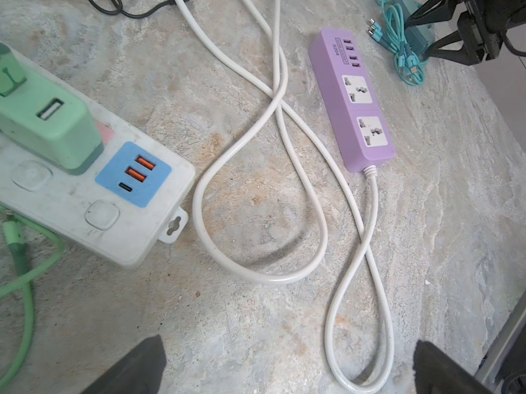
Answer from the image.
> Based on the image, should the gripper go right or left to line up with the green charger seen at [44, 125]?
left
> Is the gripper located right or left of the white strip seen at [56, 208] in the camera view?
right
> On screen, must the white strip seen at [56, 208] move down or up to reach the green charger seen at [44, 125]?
up
